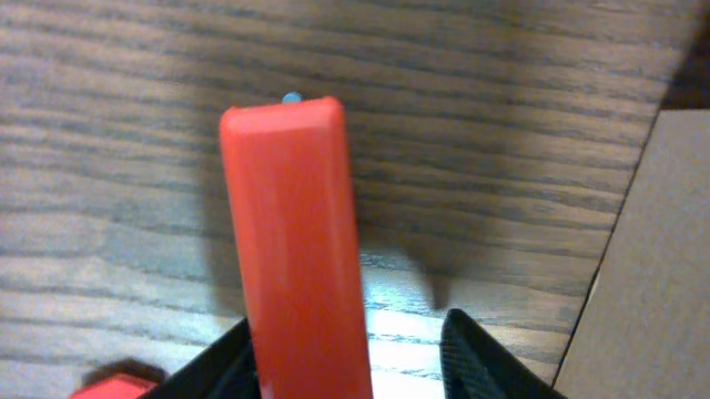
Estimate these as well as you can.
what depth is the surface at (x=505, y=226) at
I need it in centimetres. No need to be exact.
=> 10
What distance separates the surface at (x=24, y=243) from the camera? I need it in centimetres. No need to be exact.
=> 9
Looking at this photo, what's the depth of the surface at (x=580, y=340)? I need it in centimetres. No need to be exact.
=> 11
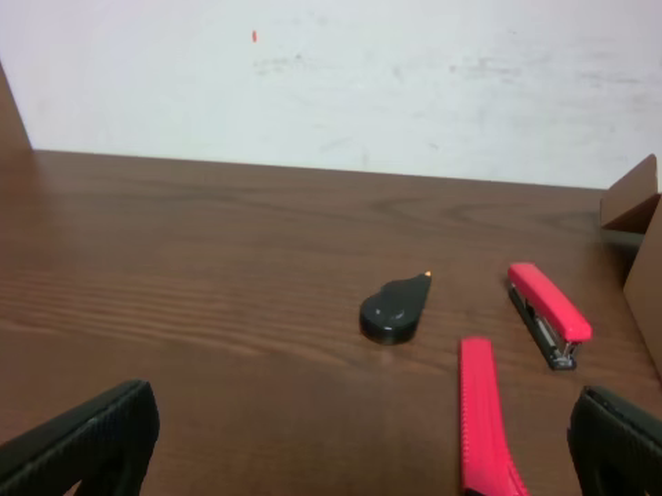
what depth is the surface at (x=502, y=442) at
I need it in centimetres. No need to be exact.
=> 25
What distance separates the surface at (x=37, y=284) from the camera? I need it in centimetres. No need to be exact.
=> 41
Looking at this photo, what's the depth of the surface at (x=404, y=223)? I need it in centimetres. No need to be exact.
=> 49
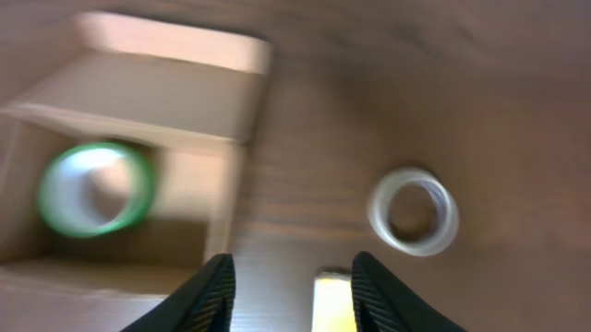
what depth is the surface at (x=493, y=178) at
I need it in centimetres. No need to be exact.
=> 37
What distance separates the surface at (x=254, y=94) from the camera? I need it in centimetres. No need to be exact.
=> 36
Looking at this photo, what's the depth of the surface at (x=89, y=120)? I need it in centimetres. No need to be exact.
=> 26
